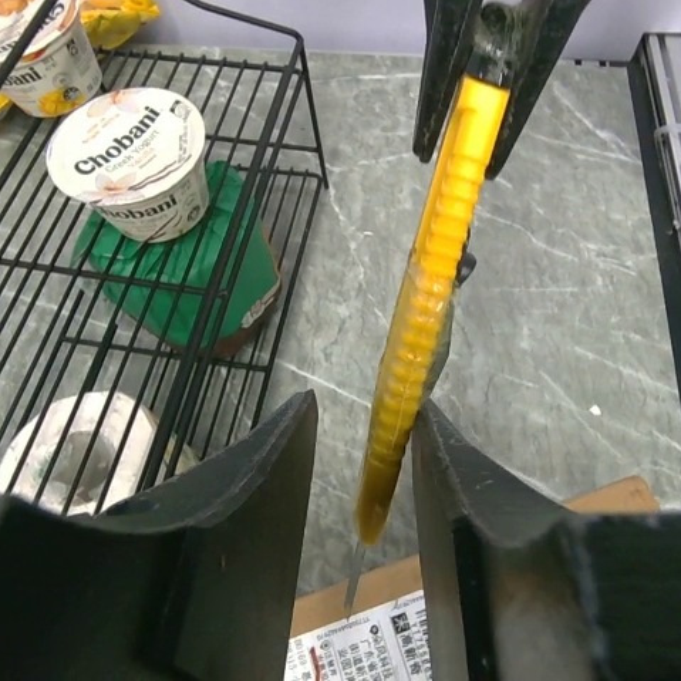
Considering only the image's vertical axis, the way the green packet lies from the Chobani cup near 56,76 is down.
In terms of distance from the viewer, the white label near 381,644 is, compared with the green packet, closer.
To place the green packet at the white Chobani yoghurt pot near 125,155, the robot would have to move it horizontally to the left in the image.
